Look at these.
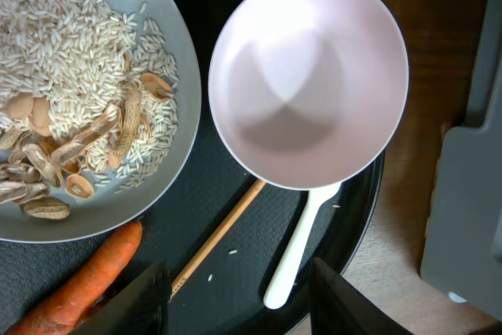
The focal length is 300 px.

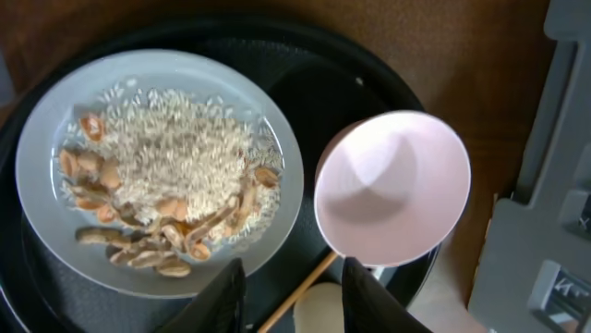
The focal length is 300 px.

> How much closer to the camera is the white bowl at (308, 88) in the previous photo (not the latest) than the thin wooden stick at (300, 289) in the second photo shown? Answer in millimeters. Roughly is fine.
68 mm
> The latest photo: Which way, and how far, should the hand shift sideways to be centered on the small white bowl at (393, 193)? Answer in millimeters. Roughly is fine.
right 88 mm
